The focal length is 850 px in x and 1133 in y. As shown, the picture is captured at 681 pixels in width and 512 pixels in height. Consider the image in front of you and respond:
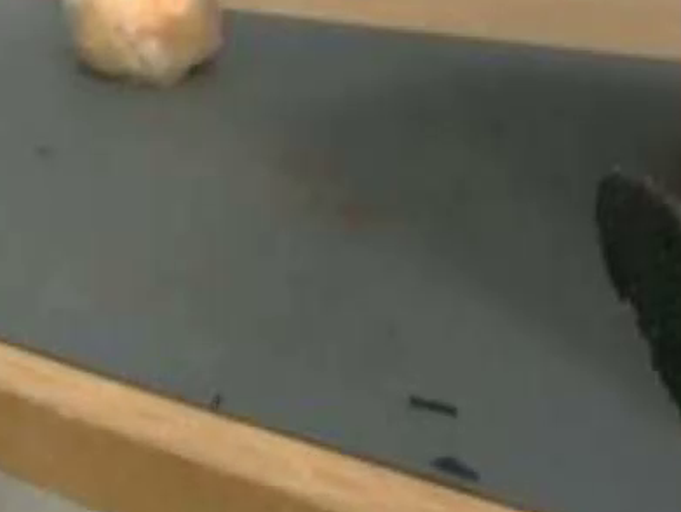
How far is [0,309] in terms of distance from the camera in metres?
0.284

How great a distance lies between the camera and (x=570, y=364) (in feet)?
0.947

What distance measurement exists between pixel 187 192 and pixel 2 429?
13.1 cm

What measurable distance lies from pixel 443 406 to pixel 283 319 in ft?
0.195

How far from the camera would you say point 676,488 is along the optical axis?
0.249 m

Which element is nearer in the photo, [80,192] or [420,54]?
[80,192]

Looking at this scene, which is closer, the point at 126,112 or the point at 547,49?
the point at 126,112

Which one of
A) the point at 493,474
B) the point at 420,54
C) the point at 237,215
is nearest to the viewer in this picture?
the point at 493,474

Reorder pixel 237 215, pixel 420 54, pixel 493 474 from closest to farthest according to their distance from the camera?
pixel 493 474
pixel 237 215
pixel 420 54

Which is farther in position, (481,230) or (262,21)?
(262,21)

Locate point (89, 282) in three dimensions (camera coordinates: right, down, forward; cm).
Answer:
(-9.3, 0.8, 30.3)

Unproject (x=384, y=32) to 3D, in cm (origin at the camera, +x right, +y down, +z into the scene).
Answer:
(2.8, -11.8, 59.9)

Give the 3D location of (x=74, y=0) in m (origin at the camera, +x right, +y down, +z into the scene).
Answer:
(-0.153, -0.110, 0.464)

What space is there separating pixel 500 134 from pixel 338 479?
23.8cm

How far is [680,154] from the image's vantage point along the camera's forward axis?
422mm

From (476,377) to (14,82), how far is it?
1.053 ft

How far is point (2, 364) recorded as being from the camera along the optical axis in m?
0.261

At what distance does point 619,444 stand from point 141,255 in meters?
0.169

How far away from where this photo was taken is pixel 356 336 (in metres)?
0.290

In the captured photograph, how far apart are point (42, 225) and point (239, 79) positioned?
188 millimetres

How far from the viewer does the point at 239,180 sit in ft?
1.253

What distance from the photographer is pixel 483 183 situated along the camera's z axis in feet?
1.295

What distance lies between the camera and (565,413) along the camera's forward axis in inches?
10.60
